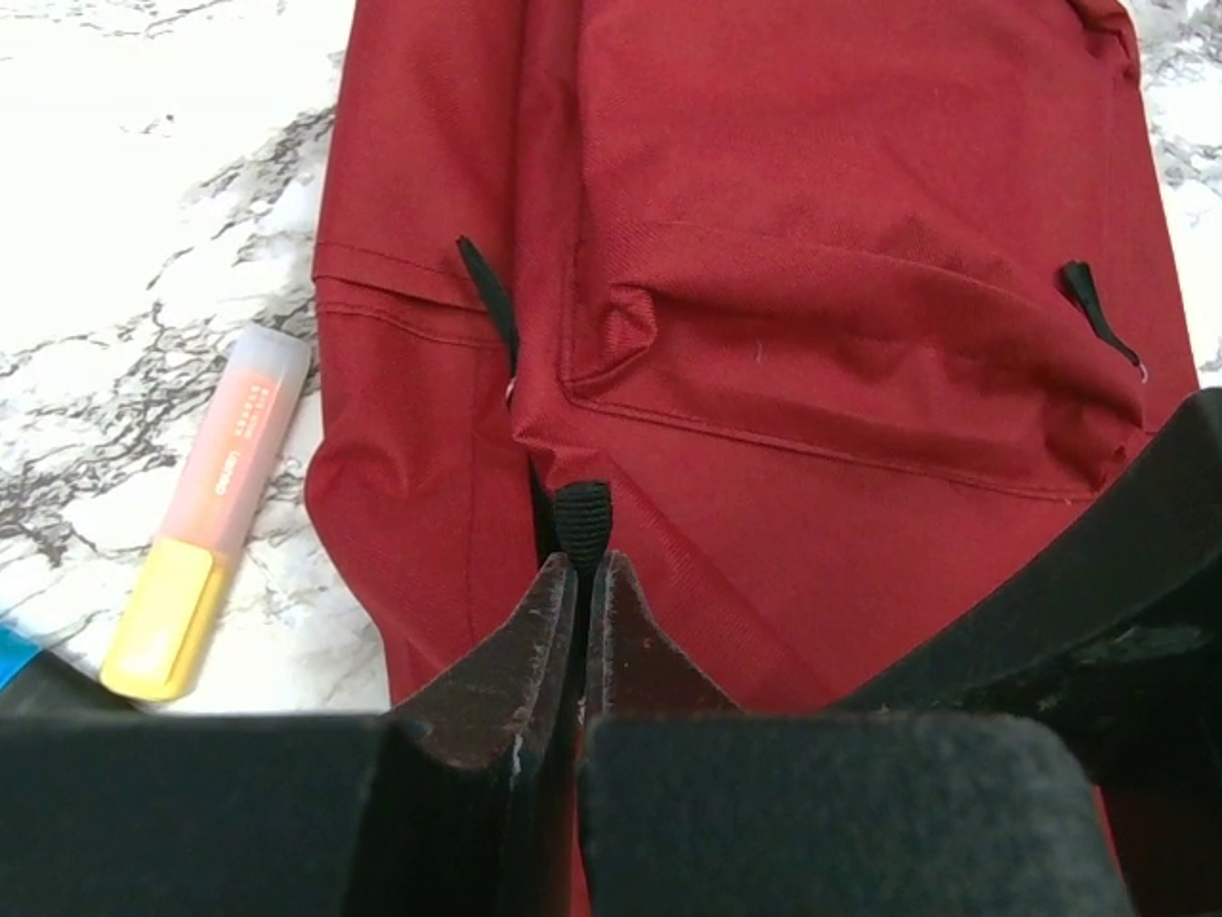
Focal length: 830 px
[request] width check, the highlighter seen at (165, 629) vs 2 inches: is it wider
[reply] No.
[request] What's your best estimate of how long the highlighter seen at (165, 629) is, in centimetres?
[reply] 11.8 centimetres.
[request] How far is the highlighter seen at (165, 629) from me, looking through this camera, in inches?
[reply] 9.3 inches.
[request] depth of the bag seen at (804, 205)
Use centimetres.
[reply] 25.9 centimetres.
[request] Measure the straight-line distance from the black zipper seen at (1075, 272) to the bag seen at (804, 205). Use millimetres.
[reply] 128 millimetres.
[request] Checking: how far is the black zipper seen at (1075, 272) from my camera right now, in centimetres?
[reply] 31.4 centimetres.
